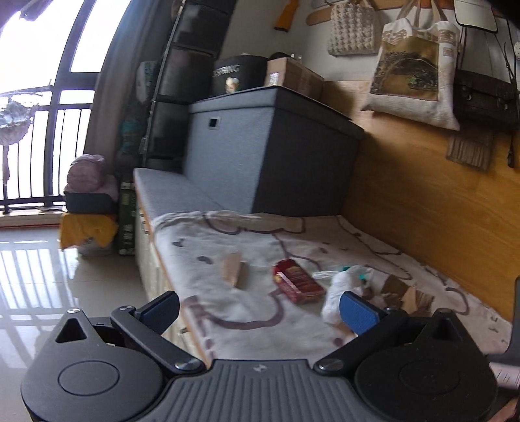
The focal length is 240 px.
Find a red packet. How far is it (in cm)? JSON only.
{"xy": [297, 281], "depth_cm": 36.5}
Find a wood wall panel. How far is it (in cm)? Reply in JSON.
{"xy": [422, 208], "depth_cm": 57.7}
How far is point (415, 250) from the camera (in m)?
0.602
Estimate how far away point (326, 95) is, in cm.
83.4
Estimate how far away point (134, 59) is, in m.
1.158
